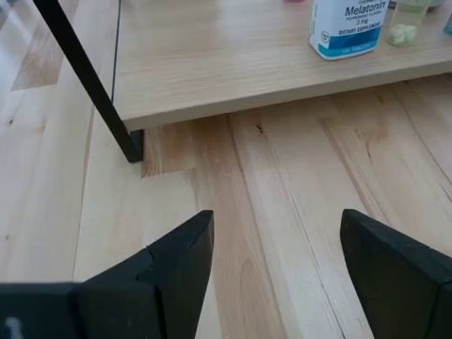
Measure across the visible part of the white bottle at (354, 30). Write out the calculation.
True span ≈ 5.2 cm
Opposite edges: (310, 30), (379, 30)
Span in pixels = 379 - 310 = 69 px
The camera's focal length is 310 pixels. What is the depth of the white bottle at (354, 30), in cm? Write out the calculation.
Distance from the camera = focal length × true span / span in pixels = 310 × 5.2 / 69 = 23.4 cm
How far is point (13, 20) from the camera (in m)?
0.41
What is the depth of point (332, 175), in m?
0.24
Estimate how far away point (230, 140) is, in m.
0.26
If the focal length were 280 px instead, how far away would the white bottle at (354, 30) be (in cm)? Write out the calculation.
Distance from the camera = focal length × true span / span in pixels = 280 × 5.2 / 69 = 21.1 cm
